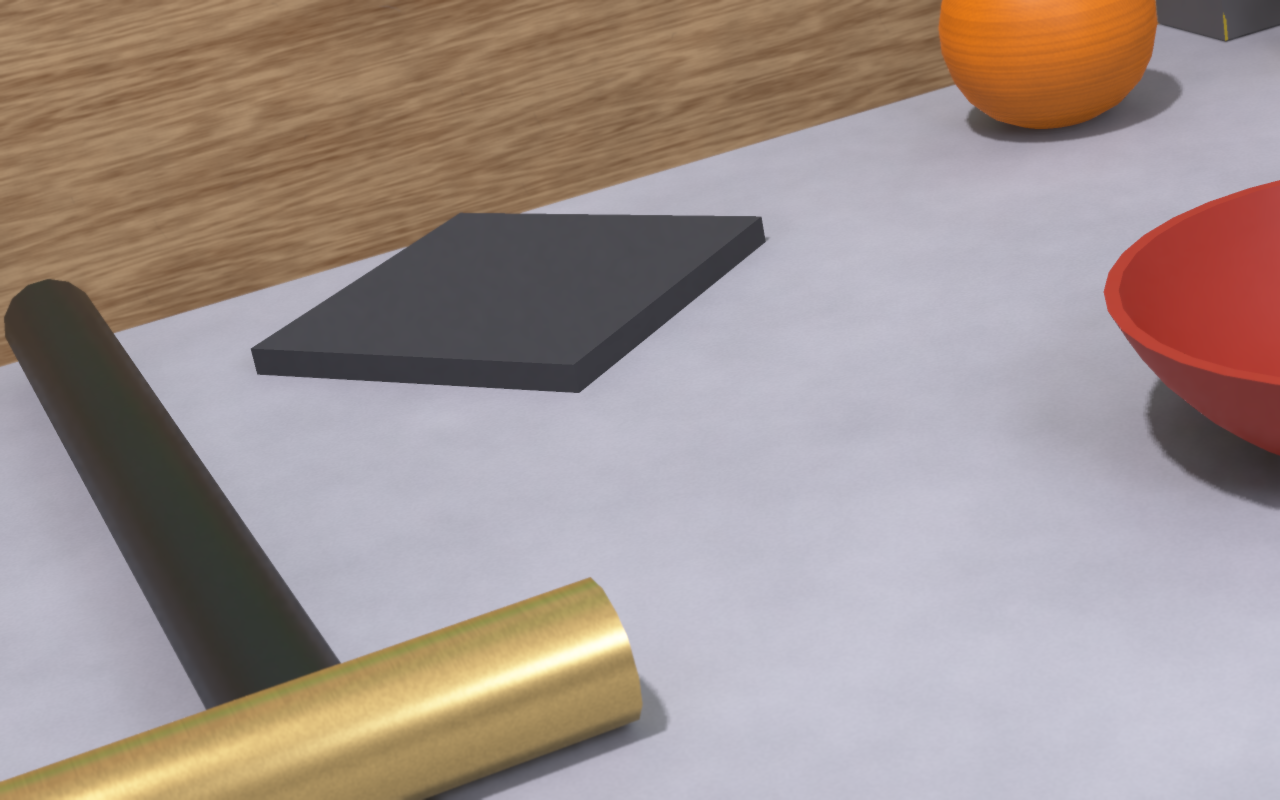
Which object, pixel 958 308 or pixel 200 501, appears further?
pixel 958 308

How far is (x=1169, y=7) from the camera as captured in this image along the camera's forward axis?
76.7cm

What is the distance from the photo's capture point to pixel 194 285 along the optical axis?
1.04 metres

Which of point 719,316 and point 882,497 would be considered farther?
point 719,316

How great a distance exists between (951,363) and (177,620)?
7.58 inches

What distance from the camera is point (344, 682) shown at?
1.323 feet

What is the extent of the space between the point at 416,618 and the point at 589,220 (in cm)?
21.5

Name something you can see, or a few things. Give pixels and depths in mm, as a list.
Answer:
- tile (513, 300): 620 mm

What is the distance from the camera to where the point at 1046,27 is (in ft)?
2.17

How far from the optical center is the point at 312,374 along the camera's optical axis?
2.018 ft

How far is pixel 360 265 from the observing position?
69.4 centimetres

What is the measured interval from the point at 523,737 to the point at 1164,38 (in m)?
0.43

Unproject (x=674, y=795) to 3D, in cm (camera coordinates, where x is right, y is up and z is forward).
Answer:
(0.6, -6.6, 40.2)

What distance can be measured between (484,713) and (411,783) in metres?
0.02

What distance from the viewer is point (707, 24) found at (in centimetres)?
109.3

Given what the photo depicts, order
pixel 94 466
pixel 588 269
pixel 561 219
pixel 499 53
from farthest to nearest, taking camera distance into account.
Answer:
pixel 499 53
pixel 561 219
pixel 588 269
pixel 94 466

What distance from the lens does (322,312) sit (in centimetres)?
63.8

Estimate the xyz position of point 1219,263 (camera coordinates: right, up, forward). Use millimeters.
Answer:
(124, 29, 514)
